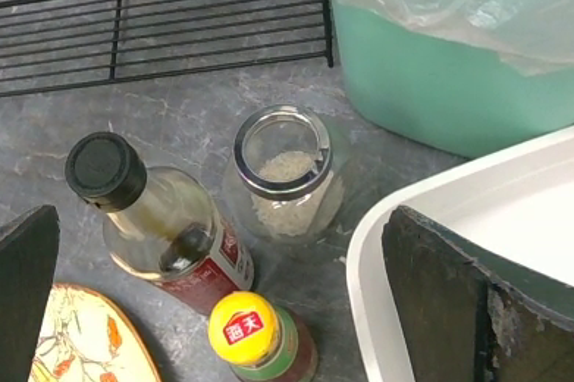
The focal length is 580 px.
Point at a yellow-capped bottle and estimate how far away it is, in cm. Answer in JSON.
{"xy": [263, 340], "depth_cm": 26.2}
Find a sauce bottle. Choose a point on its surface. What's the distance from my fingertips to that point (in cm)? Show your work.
Where the fingertips would meet: at (217, 221), depth ≈ 14.9 cm
Sauce bottle: at (168, 237), depth ≈ 29.6 cm
Ahead = object depth − fingertip depth = 29.6 − 14.9 = 14.7 cm
Right of the fingertips ≈ -2.8 cm
Down from the fingertips ≈ 2.6 cm
Straight-line distance = √(ahead² + right² + down²) = √(14.7² + (-2.8)² + 2.6²) = 15.2 cm
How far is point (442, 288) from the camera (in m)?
0.110
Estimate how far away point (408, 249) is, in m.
0.129
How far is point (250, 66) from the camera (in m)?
0.545
